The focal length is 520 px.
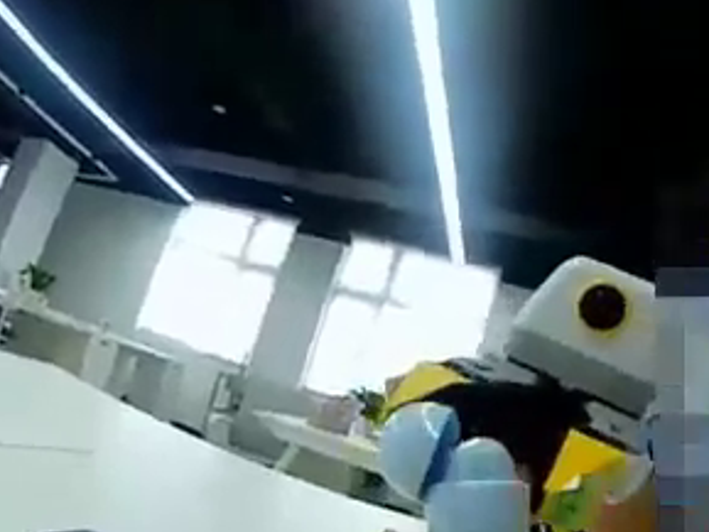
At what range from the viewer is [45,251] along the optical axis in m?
5.591

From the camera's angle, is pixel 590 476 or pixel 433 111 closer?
pixel 590 476

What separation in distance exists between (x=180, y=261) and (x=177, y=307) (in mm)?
516

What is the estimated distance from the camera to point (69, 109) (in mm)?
4434

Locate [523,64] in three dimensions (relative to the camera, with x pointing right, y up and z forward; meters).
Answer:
(0.835, 1.067, 2.453)

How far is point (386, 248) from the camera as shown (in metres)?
5.180

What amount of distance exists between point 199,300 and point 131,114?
1.977 metres

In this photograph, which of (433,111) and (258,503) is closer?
(258,503)

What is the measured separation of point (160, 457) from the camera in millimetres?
779

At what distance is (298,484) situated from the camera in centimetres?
95.4

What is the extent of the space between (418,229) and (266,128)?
1.659 m

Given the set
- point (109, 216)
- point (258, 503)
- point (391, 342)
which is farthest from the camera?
point (109, 216)

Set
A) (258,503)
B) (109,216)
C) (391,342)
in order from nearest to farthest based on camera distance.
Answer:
(258,503)
(391,342)
(109,216)

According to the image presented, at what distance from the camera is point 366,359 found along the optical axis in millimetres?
4698

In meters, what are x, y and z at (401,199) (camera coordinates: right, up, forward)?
(0.373, 0.541, 4.212)

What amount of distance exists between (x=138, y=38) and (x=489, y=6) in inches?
91.09

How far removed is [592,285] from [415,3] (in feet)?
6.888

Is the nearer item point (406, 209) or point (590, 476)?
point (590, 476)

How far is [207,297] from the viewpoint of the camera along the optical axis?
5.154 m

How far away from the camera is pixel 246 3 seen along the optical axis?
2554 mm

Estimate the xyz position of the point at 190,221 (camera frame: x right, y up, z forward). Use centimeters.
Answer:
(-184.8, 49.5, 555.5)

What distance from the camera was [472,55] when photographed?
2.522 meters

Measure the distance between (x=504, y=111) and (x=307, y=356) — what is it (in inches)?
114.75
